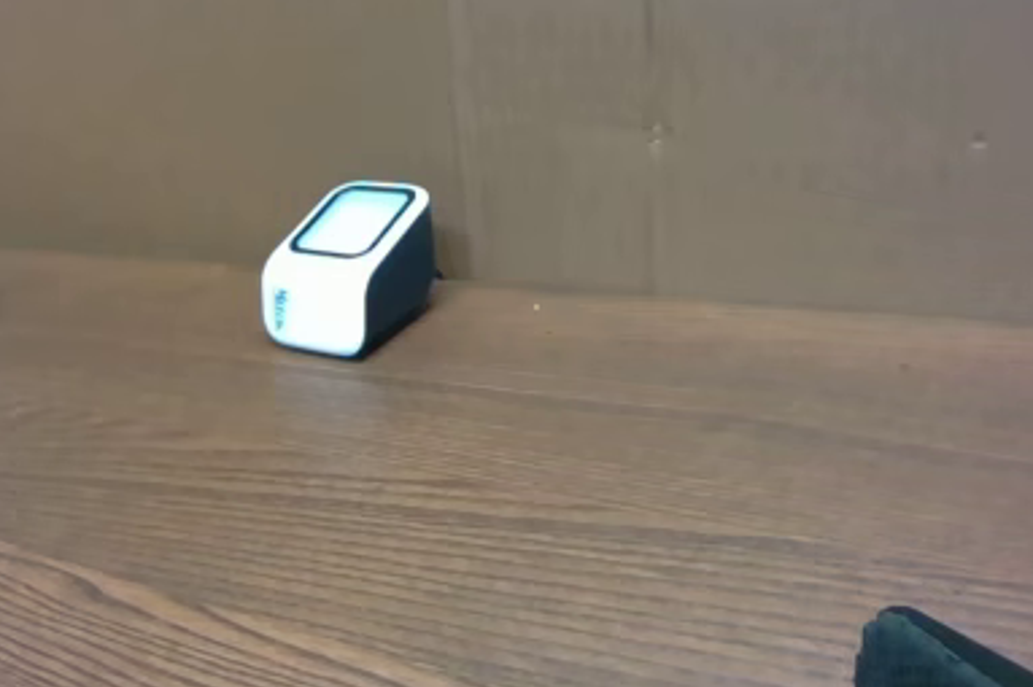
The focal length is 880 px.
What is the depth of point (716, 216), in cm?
60.3
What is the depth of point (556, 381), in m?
0.540
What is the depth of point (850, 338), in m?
0.551
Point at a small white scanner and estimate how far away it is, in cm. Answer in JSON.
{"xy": [349, 276], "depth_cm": 58.1}
